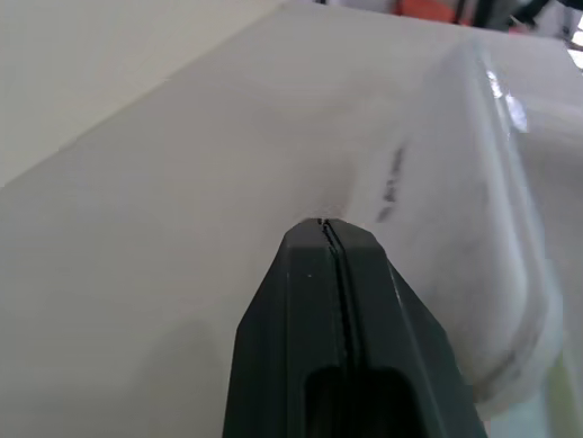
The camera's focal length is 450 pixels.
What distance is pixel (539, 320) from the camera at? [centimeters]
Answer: 7.7
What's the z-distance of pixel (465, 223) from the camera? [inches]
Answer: 4.0
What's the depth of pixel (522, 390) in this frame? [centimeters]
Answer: 7.7
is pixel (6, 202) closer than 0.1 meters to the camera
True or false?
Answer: False.
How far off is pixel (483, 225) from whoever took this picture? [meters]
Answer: 0.096
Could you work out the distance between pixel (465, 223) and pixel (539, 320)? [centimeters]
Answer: 3.1
